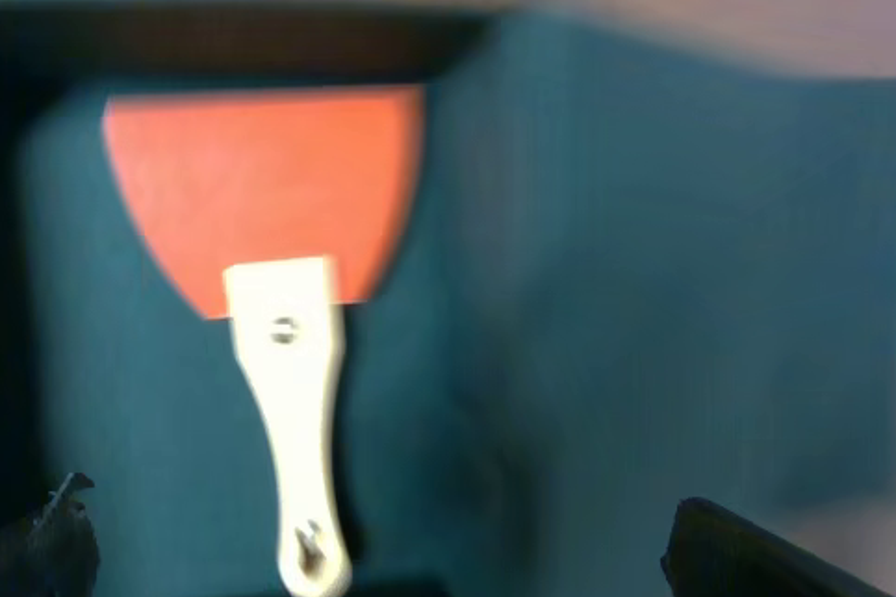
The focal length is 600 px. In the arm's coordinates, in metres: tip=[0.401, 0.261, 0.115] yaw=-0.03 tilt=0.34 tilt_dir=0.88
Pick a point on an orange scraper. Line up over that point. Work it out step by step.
Orange scraper: at (264, 175)
Going straight down, the gripper lands at: (308, 385)
Gap right in the image ≈ -0.012 m
Gap up in the image ≈ 0.068 m
Image right, in the arm's axes = (cos(yaw), sin(yaw)) = (cos(-0.03), sin(-0.03)) = (1.000, -0.030)
Image up, in the arm's axes = (-sin(yaw), cos(yaw)) = (0.030, 1.000)
Move = gap right × image right + gap up × image up = -0.012 × (1.000, -0.030) + 0.068 × (0.030, 1.000) = (-0.010, 0.068) m
Goal = tip + move = (0.401, 0.261) + (-0.010, 0.068) = (0.391, 0.329) m
Length of the move = √((-0.010)² + 0.068²) = 0.069 m
Already lined up (within 0.02 m)? 0.069 ≥ 0.02, so no
